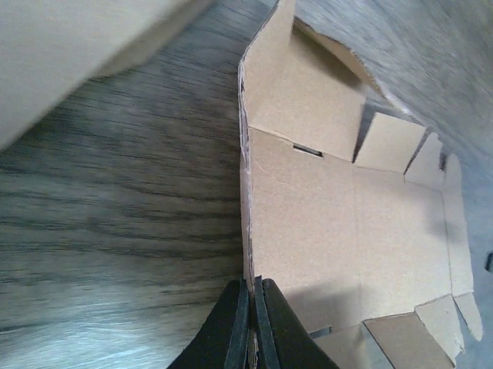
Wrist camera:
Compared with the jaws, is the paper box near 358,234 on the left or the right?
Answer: right
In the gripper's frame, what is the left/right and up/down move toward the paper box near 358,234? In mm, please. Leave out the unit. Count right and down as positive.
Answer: (76, 47)
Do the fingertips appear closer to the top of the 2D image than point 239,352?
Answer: yes
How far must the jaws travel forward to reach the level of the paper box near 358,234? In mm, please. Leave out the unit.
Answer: 106
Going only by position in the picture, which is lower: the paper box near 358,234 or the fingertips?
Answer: the fingertips
